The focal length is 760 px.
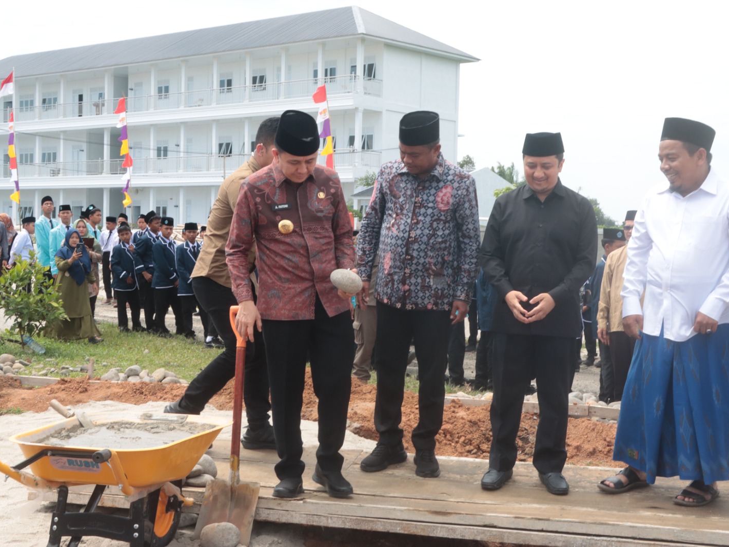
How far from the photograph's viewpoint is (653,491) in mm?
4444

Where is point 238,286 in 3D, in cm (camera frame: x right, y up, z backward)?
(-68, -7, -410)

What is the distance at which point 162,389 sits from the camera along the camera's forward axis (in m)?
7.89

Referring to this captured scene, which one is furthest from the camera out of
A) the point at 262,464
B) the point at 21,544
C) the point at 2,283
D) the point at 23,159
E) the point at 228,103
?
the point at 23,159

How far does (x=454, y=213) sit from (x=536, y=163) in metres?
0.55

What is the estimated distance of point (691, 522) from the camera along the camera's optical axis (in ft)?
12.6

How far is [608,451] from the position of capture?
655 centimetres

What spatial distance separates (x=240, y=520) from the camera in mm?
4023

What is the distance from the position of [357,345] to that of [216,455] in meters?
4.52

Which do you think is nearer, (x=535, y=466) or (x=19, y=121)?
(x=535, y=466)

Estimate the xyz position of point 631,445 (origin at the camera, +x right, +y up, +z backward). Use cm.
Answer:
(153, -98, -441)

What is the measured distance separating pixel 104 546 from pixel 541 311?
2.69 meters

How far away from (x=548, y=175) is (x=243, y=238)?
177 centimetres

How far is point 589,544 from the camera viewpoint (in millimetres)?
3669

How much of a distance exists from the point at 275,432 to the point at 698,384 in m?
2.31

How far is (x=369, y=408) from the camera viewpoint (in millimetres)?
7256

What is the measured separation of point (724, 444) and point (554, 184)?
1683mm

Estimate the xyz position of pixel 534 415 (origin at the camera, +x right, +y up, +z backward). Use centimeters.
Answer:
(167, -139, -750)

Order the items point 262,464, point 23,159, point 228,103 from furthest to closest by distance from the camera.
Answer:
point 23,159, point 228,103, point 262,464

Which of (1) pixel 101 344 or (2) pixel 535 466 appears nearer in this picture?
(2) pixel 535 466

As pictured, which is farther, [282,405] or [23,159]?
[23,159]

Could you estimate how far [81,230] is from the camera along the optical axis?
1294cm

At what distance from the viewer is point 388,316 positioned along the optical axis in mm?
4640
